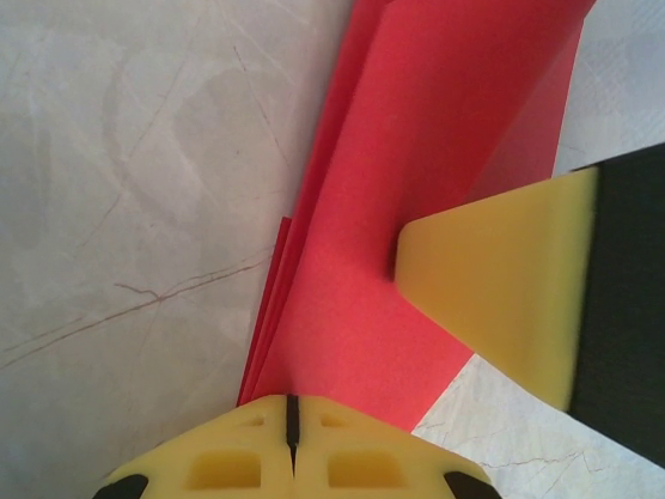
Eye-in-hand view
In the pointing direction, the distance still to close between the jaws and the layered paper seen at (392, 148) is 1.2 in.
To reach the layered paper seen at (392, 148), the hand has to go right.
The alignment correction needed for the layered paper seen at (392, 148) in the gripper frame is 0.8 in to the right and 1.8 in up.
